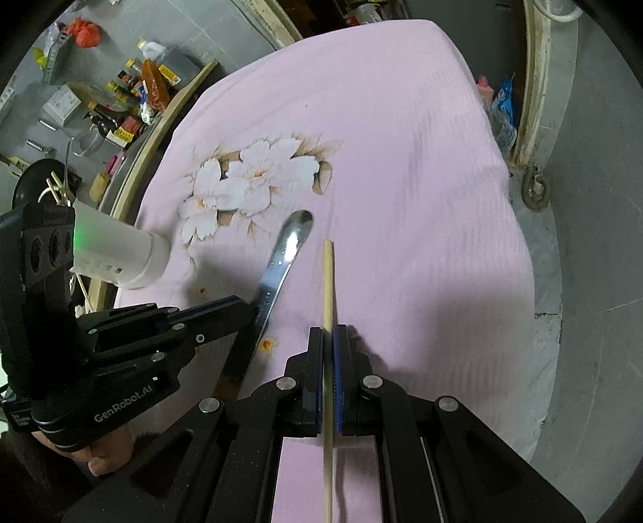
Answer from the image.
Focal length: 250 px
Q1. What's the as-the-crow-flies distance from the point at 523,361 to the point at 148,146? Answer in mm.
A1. Between the point at 523,361 and the point at 148,146, the distance is 731 millimeters.

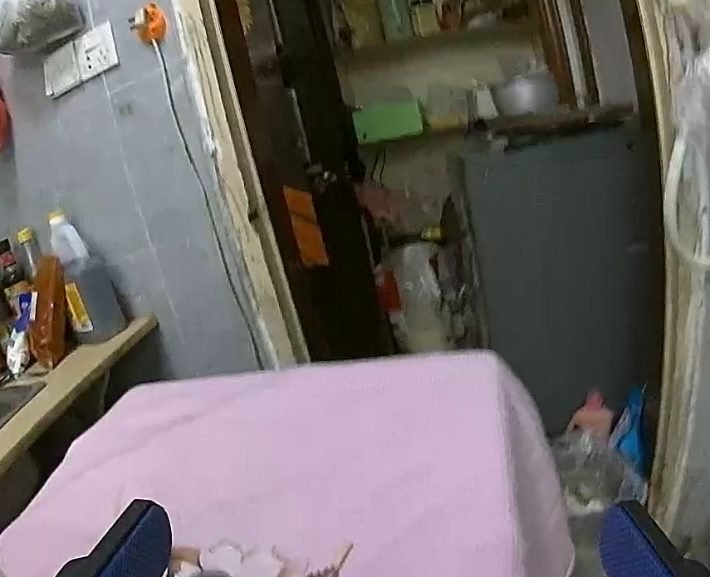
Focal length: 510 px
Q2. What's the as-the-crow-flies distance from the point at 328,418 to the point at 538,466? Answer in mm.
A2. Between the point at 328,418 and the point at 538,466, the distance is 206 millimeters.

